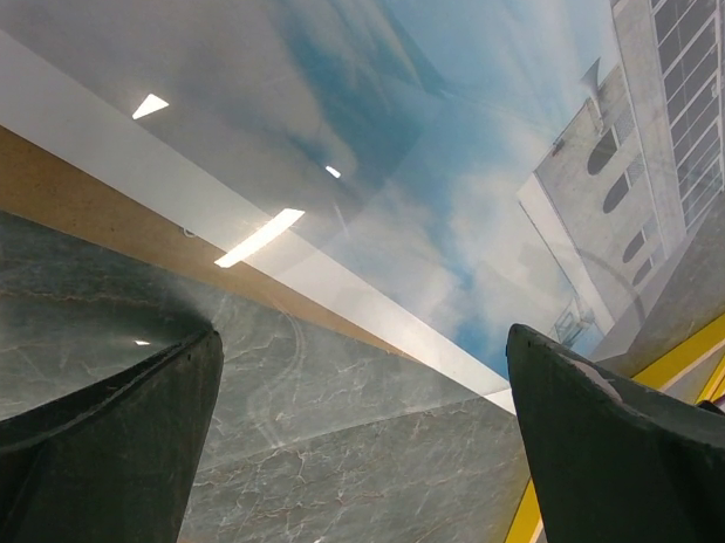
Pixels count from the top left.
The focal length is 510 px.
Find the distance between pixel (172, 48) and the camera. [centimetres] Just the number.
10.4
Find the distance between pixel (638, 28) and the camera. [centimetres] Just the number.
19.2
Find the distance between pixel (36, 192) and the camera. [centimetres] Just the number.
10.4
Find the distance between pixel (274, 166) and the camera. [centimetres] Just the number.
13.1
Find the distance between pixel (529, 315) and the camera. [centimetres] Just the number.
25.5
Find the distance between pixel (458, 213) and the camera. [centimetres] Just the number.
18.3
